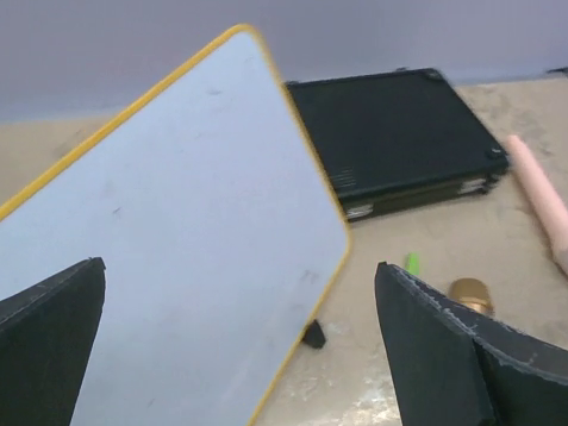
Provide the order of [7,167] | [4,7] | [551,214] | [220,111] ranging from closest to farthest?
[220,111] < [4,7] < [7,167] < [551,214]

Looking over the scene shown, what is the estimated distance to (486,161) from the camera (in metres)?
0.603

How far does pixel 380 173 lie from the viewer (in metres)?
0.559

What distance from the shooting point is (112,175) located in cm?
30.1

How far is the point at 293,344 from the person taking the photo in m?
0.458

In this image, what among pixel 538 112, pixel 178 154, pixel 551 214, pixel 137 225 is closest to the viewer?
pixel 137 225

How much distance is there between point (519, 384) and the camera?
7.4 cm

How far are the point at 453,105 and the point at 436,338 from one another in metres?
0.621

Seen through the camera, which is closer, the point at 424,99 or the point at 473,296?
the point at 473,296

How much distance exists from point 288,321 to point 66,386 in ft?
1.149

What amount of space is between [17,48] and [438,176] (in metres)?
0.531

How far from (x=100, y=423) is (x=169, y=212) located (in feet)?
0.478

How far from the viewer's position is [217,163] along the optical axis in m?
0.374

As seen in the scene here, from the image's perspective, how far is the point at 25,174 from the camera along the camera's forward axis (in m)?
0.542

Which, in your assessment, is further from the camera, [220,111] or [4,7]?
[4,7]

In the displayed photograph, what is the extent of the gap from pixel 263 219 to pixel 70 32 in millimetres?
342

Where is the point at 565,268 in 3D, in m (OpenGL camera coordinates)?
(0.343, -0.067, -0.581)

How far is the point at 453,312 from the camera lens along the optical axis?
0.334 feet

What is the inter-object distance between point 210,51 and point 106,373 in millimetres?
249

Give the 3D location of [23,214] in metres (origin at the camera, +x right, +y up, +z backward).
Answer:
(-0.148, -0.001, -0.257)

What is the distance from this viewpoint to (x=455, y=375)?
9.3 cm

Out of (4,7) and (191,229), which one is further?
(4,7)

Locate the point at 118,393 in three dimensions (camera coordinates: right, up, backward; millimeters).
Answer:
(-110, -120, -307)
